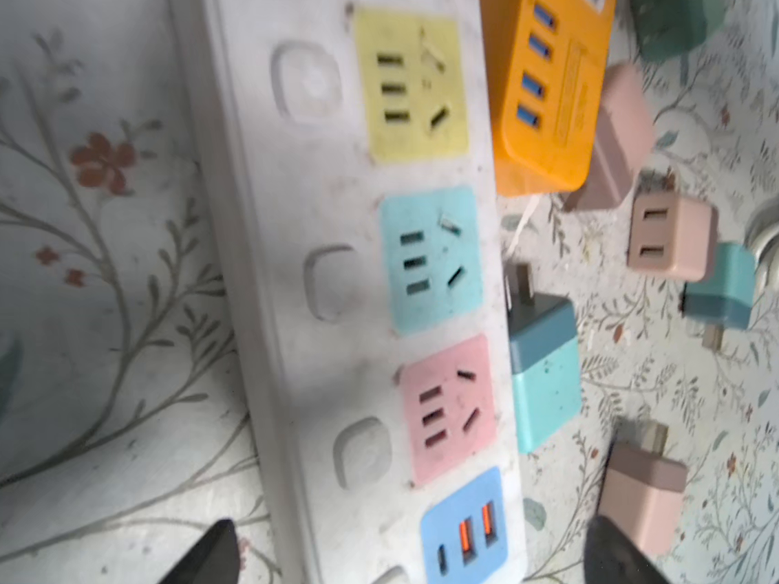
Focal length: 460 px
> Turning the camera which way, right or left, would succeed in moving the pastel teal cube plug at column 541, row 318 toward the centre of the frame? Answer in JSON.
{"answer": "right"}
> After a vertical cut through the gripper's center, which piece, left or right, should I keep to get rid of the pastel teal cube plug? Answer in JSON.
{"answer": "left"}
